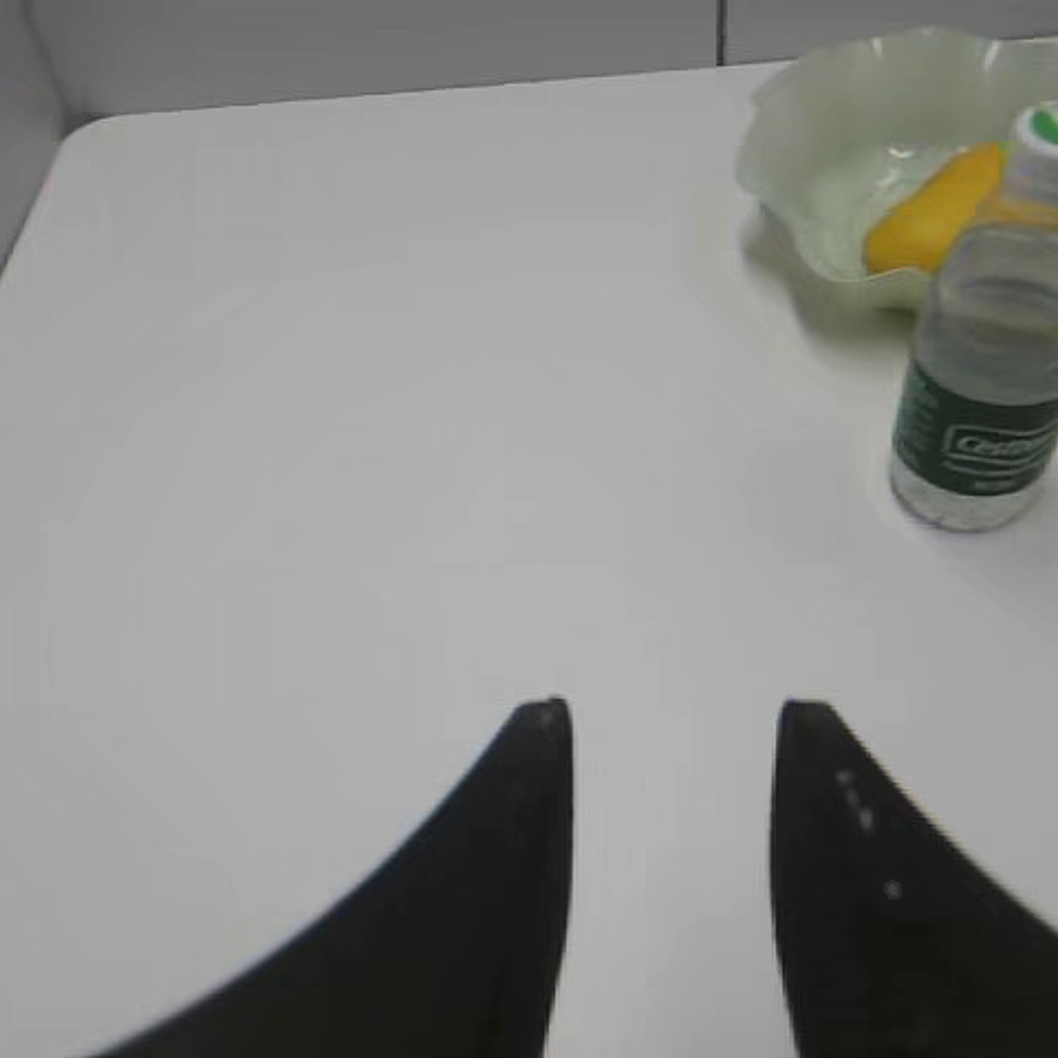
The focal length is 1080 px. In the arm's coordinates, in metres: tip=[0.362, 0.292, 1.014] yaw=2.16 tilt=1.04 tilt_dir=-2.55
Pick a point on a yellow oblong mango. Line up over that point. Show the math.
Yellow oblong mango: pixel (931, 203)
Spot straight below the gripper: below the image
Gap right in the image ≈ 0.127 m
Gap up in the image ≈ 0.367 m
Image right, in the arm's axes = (cos(yaw), sin(yaw)) = (cos(2.16), sin(2.16)) = (-0.556, 0.831)
Image up, in the arm's axes = (-sin(yaw), cos(yaw)) = (-0.831, -0.556)
Move = gap right × image right + gap up × image up = 0.127 × (-0.556, 0.831) + 0.367 × (-0.831, -0.556) = (-0.376, -0.099) m
New position = tip + move = (0.362, 0.292) + (-0.376, -0.099) = (-0.014, 0.193) m
Length of the move = √((-0.376)² + (-0.099)²) = 0.389 m
Already lined up (within 0.02 m)? 0.389 ≥ 0.02, so no
